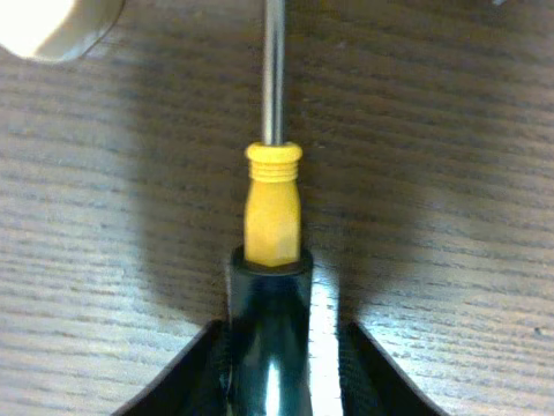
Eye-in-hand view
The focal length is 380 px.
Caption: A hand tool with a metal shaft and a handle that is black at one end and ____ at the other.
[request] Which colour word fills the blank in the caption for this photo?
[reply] Yellow
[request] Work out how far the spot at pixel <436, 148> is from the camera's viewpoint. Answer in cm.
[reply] 8.2 cm
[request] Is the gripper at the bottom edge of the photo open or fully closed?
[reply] Open, fingers apart
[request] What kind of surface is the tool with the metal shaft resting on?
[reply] A wood-grain surface
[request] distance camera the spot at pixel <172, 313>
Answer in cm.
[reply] 9.9 cm
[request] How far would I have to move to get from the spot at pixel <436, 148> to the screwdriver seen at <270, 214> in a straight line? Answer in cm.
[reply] 4.0 cm
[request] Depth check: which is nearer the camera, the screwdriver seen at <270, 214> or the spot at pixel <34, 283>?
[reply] The screwdriver seen at <270, 214>
